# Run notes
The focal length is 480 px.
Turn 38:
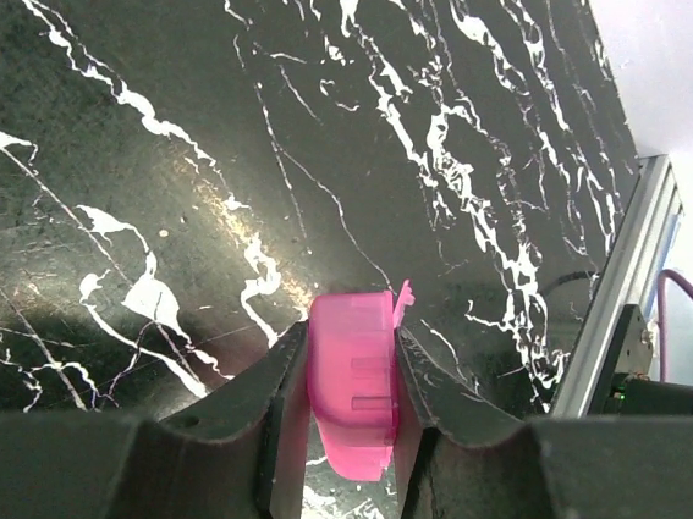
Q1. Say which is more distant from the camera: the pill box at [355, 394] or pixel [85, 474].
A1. the pill box at [355, 394]

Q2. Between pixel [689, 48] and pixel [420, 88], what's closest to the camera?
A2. pixel [420, 88]

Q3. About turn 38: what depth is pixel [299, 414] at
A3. roughly 10.3 centimeters

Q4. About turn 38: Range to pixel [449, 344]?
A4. roughly 25.9 centimeters

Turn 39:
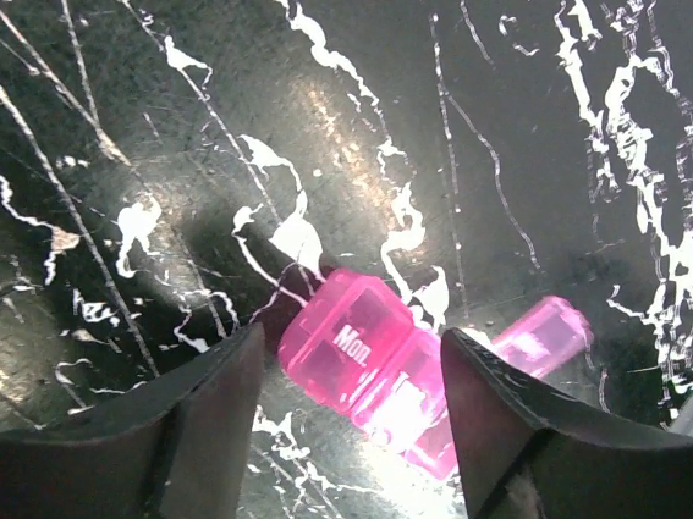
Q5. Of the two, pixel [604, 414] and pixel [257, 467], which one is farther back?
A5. pixel [257, 467]

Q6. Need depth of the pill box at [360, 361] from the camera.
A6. roughly 14.1 centimeters

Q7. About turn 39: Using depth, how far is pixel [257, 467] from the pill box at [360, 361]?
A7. roughly 5.6 centimeters

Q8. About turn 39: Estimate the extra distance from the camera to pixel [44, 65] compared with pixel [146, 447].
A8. roughly 5.2 centimeters

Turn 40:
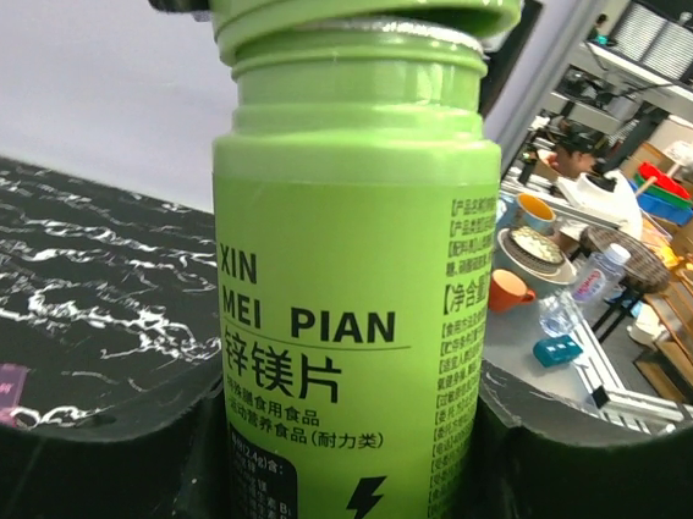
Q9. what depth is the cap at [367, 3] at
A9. roughly 6.1 centimeters

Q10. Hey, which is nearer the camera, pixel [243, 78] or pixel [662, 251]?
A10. pixel [243, 78]

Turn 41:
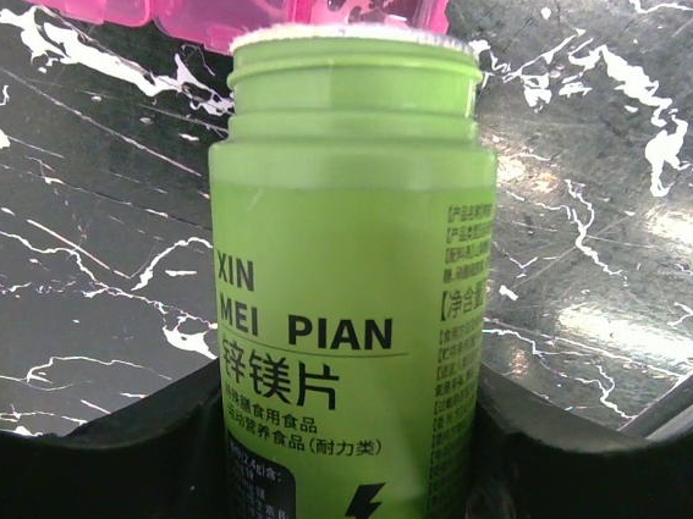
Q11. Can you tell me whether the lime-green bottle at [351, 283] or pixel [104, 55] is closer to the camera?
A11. the lime-green bottle at [351, 283]

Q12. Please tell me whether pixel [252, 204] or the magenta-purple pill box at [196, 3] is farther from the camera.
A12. the magenta-purple pill box at [196, 3]

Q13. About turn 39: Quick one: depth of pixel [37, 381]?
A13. roughly 12.5 centimeters

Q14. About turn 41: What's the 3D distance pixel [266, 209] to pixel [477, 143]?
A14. roughly 3.4 centimeters

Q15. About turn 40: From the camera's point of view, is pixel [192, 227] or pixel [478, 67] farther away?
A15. pixel [192, 227]

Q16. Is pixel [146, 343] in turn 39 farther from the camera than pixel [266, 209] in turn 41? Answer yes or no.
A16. yes

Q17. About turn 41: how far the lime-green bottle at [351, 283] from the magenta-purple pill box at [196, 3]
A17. roughly 6.8 centimeters

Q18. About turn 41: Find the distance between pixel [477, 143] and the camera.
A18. roughly 7.4 centimeters

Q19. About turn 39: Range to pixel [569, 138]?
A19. roughly 20.9 centimeters

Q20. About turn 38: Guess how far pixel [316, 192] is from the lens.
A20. roughly 20.4 centimeters

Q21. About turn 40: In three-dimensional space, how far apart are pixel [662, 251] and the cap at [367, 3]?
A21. roughly 327.2 centimeters

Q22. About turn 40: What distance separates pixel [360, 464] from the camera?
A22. roughly 7.2 centimeters

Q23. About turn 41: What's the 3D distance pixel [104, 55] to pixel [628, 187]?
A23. roughly 14.8 centimeters

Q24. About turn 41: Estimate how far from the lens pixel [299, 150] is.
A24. roughly 6.3 centimeters

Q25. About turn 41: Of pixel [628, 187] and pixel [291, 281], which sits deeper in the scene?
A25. pixel [628, 187]

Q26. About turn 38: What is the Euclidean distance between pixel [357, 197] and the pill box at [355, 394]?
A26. roughly 12.0 centimeters

